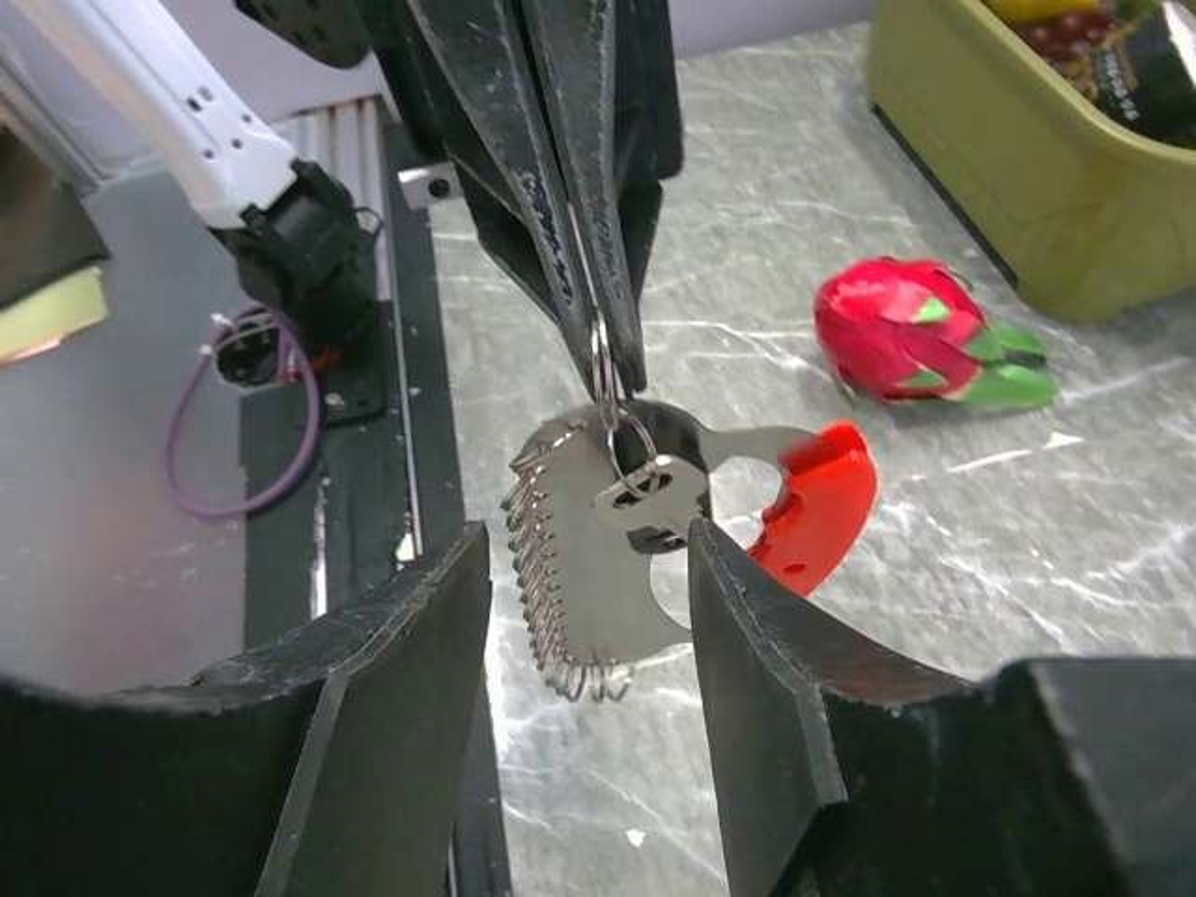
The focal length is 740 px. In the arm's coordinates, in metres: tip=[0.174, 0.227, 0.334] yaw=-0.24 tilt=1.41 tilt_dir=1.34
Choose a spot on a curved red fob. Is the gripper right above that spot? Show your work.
Curved red fob: pixel (836, 477)
Spot straight below the gripper: (651, 757)
Error right in the image: about 0.062 m
Error up in the image: about 0.033 m
Image right, in the arm's axes = (cos(yaw), sin(yaw)) = (cos(-0.24), sin(-0.24)) = (0.971, -0.238)
Image up, in the arm's axes = (-sin(yaw), cos(yaw)) = (0.238, 0.971)
Move = error right * image right + error up * image up = 0.062 * (0.971, -0.238) + 0.033 * (0.238, 0.971) = (0.068, 0.017) m
New position = tip + move = (0.174, 0.227) + (0.068, 0.017) = (0.242, 0.244) m
Length of the move = sqrt(0.068^2 + 0.017^2) = 0.070 m
Lined up (within 0.02 m)? 0.070 >= 0.02, so no
